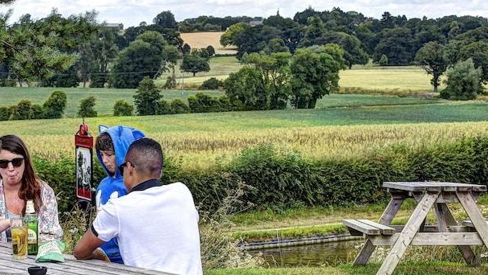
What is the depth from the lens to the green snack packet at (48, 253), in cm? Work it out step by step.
Opposite edges: (35, 258), (64, 258)
Real size parallel to the image plane ≈ 14.7 cm
Apparent size = 64 - 35 = 29 px
Focal length ≈ 1030 px
Depth = focal length · real size / apparent size = 1030 · 14.7 / 29 = 522.1 cm
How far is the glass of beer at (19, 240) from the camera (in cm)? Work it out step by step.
Opposite edges: (18, 217), (18, 258)
Real size parallel to the image plane ≈ 21.7 cm
Apparent size = 258 - 217 = 41 px
Depth = focal length · real size / apparent size = 1030 · 21.7 / 41 = 545.1 cm
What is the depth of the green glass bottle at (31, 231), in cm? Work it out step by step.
Opposite edges: (31, 200), (30, 255)
Real size parallel to the image plane ≈ 30.2 cm
Apparent size = √((31 - 30)² + (255 - 200)²) = 55 px
Depth = focal length · real size / apparent size = 1030 · 30.2 / 55 = 565.6 cm
